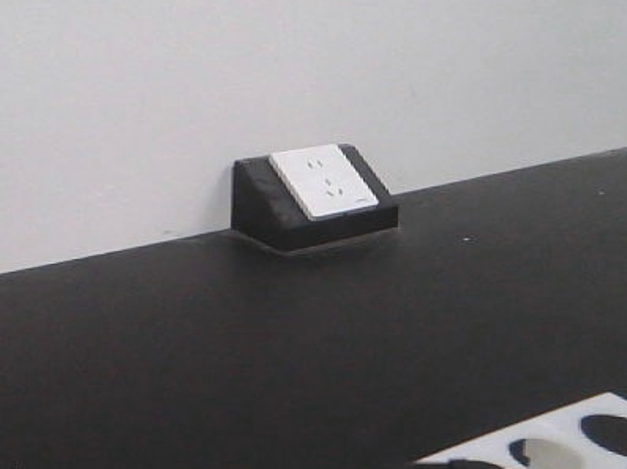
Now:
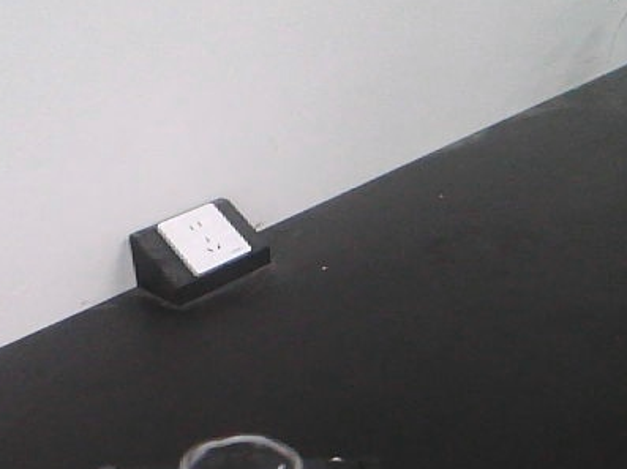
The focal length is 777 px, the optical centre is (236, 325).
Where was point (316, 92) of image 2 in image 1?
[473, 46]
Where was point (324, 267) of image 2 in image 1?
[464, 240]
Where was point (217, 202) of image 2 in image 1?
[342, 146]
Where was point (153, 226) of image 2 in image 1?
[265, 156]
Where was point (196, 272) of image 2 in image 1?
[311, 215]
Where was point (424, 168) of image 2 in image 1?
[570, 168]
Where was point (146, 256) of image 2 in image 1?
[251, 188]
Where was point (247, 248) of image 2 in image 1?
[373, 201]
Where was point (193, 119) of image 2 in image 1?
[334, 38]
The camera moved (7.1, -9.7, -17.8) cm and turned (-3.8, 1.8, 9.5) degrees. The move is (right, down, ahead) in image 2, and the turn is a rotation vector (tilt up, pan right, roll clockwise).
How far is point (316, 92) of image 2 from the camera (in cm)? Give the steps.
Same point in image 1: (473, 46)
Lens distortion: small
Without the rotation = (473, 46) rotated by (3.8, -1.8, -9.5) degrees = (399, -45)
Parallax in y = -45 - 92 = -137 px
Pixels from centre = -45 - 325 = -370 px
Depth = (focal length * move down - pixels from centre * move ahead) / parallax = (777 * (-9.7) - (-370) * (-17.8)) / (-137) = (-7536.9 - 6586) / (-137) = -14122.9 / (-137) = 103.1 cm
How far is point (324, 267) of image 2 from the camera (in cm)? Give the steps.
Same point in image 1: (464, 240)
Lens distortion: small
Without the rotation = (464, 240) rotated by (3.8, -1.8, -9.5) degrees = (419, 154)
Parallax in y = 154 - 267 = -113 px
Pixels from centre = 154 - 325 = -171 px
Depth = (focal length * move down - pixels from centre * move ahead) / parallax = (777 * (-9.7) - (-171) * (-17.8)) / (-113) = (-7536.9 - 3043.8) / (-113) = -10580.7 / (-113) = 93.6 cm
